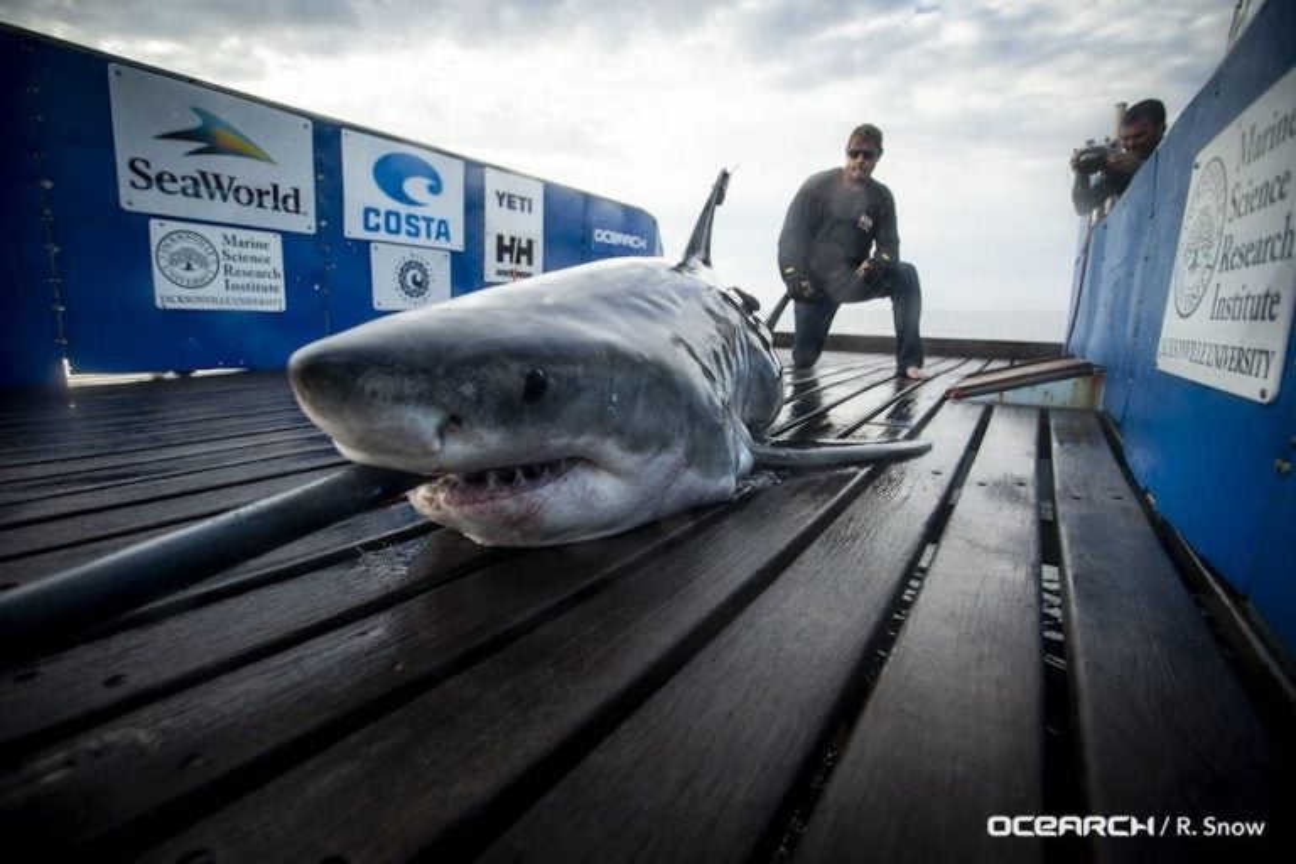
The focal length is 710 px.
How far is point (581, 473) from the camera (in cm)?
151.9
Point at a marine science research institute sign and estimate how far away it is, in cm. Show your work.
Location: (1237, 255)
Edges: (1217, 387), (1288, 73)
Size in the image = √((1288 - 1217)² + (387 - 73)²) = 322 px
True size ≈ 75.0 cm
Distance = focal length × true size / size in the image = 710 × 75.0 / 322 = 165.4 cm
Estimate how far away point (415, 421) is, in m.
1.259
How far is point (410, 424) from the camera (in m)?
1.256
